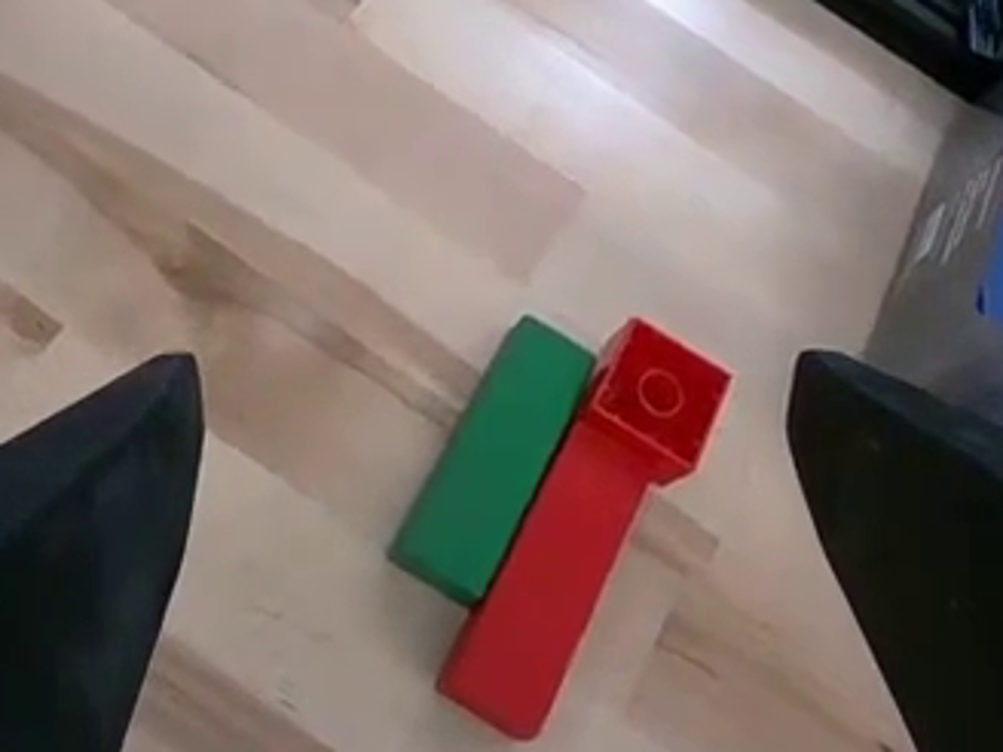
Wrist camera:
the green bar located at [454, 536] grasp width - 2.4 centimeters.
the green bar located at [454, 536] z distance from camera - 24.3 centimeters.
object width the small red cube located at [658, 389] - 3.5 centimeters.
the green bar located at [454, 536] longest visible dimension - 7.4 centimeters.
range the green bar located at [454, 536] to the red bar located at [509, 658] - 3.0 centimeters.
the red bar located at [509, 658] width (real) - 2.4 centimeters.
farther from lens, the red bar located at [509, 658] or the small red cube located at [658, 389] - The small red cube.
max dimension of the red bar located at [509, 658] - 7.5 centimeters.
